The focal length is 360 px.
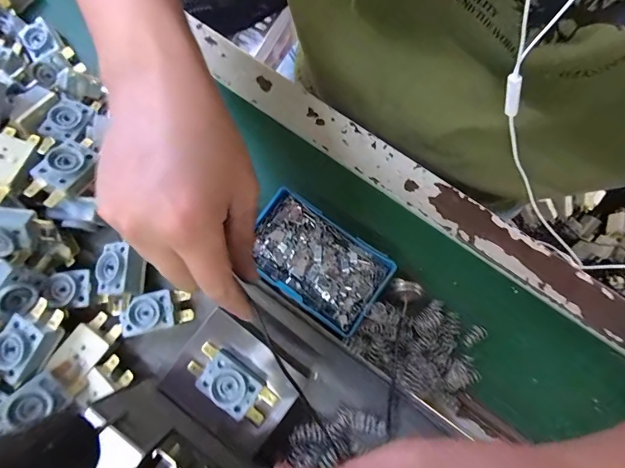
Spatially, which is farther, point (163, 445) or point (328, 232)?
point (328, 232)

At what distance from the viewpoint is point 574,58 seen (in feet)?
0.694

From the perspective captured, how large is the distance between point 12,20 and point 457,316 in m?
0.485

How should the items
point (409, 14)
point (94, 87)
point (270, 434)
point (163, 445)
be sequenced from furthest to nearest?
point (94, 87)
point (409, 14)
point (270, 434)
point (163, 445)

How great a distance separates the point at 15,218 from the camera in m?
0.238

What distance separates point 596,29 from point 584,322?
0.729ft

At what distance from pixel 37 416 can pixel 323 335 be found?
0.619ft

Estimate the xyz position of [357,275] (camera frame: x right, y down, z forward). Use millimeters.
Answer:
(38, 35, 300)

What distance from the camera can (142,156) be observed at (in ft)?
0.545

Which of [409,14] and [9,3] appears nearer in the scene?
[409,14]

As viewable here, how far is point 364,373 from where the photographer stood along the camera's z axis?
263mm

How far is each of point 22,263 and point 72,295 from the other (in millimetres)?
37

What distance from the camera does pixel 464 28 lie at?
250 millimetres

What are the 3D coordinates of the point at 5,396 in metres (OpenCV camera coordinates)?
(-0.193, 0.103, 0.226)

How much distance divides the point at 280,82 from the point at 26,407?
12.28 inches

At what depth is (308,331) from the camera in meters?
0.278

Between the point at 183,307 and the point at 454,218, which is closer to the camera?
the point at 183,307

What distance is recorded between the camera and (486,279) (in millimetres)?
305

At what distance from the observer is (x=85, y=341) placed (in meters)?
0.252

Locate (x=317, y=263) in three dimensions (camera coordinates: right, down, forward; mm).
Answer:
(4, 25, 303)

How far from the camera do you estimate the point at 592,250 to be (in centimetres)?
66.1

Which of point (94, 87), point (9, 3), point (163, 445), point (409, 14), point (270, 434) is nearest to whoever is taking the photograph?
point (163, 445)

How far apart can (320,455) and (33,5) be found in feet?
1.601
